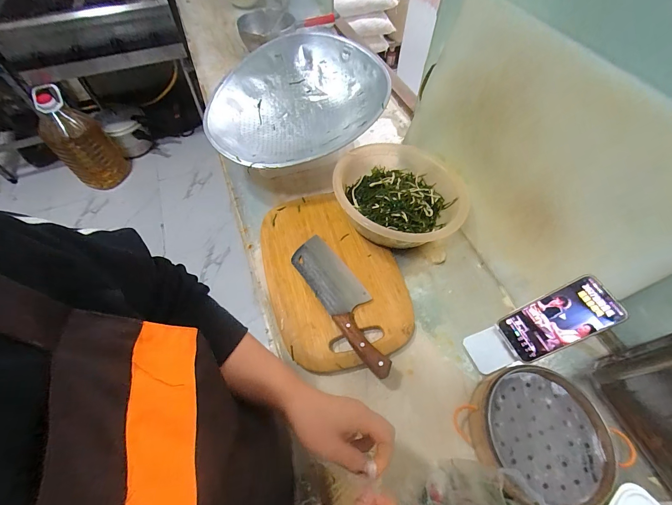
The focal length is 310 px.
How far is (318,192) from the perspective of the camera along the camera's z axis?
718mm

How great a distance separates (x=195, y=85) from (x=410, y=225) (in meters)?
1.696

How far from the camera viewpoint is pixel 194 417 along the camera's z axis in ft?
0.709

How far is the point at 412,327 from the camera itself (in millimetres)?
531

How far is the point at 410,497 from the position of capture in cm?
39.0

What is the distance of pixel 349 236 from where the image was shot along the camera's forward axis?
2.049 ft

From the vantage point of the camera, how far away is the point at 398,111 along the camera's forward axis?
0.877 meters

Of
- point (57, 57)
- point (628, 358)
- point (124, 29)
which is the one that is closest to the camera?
point (628, 358)

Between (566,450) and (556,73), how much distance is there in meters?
0.529

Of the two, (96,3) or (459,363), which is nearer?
(459,363)

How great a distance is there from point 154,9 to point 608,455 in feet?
7.560

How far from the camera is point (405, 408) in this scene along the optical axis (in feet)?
1.567

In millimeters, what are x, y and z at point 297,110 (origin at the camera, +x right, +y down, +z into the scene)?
(-98, -357, 777)

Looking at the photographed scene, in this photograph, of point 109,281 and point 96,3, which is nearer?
point 109,281

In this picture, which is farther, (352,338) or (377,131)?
(377,131)

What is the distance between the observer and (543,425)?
1.435 ft

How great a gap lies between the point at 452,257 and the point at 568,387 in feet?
0.897

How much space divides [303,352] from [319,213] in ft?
0.944

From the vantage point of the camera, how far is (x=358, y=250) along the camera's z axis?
0.609 metres

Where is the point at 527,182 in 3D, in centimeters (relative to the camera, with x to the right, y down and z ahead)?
(31.4, -11.6, 50.6)

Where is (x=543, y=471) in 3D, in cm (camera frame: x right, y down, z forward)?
(27.5, 29.0, 40.8)

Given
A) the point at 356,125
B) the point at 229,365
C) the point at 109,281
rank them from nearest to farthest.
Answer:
the point at 109,281, the point at 229,365, the point at 356,125

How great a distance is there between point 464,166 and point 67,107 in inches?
76.09
